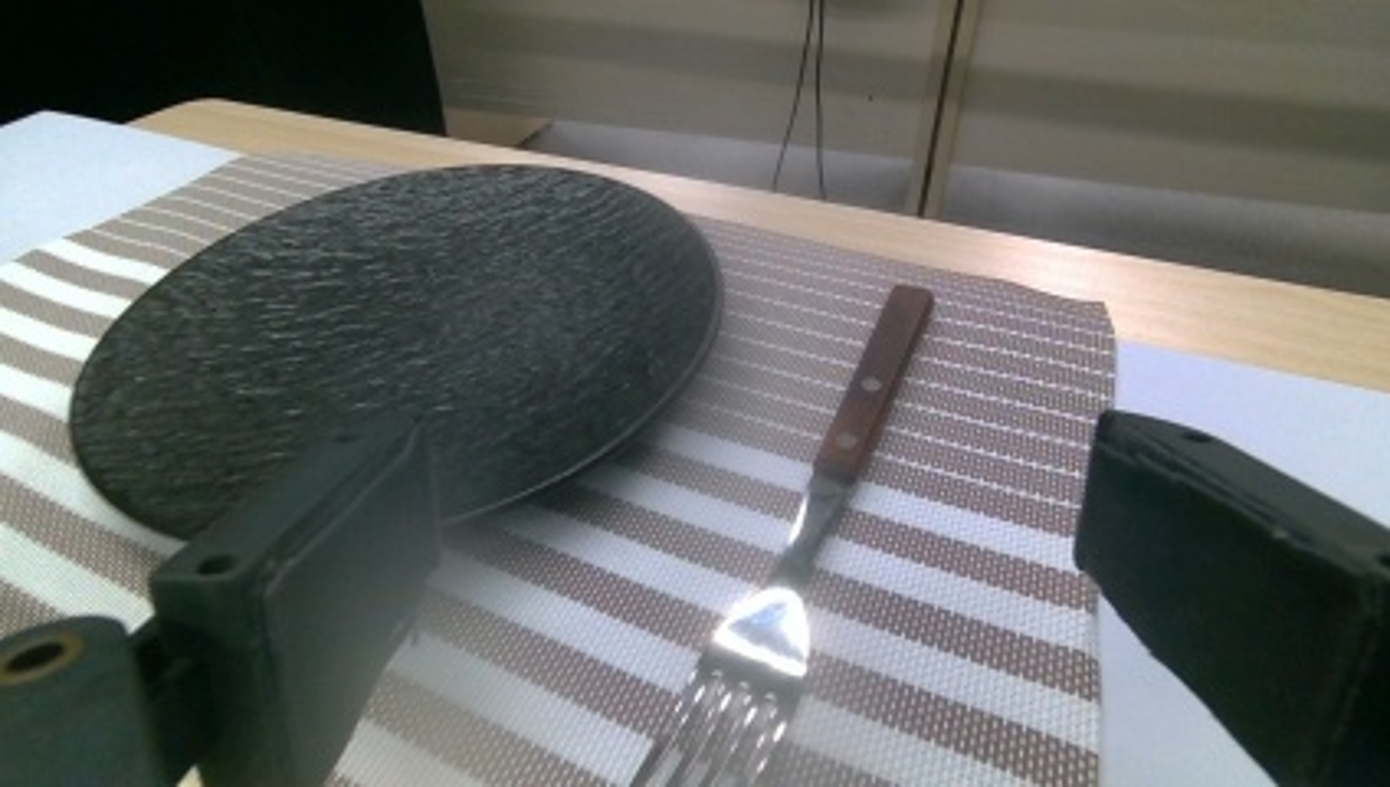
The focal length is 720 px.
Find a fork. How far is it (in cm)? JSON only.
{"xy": [722, 732], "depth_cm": 15.3}
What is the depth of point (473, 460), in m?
0.198
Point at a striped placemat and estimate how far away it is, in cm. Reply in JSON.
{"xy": [585, 588], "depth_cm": 18.2}
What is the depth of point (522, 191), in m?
0.310
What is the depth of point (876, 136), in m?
1.280
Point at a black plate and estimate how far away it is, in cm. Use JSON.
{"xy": [480, 296], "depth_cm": 26.9}
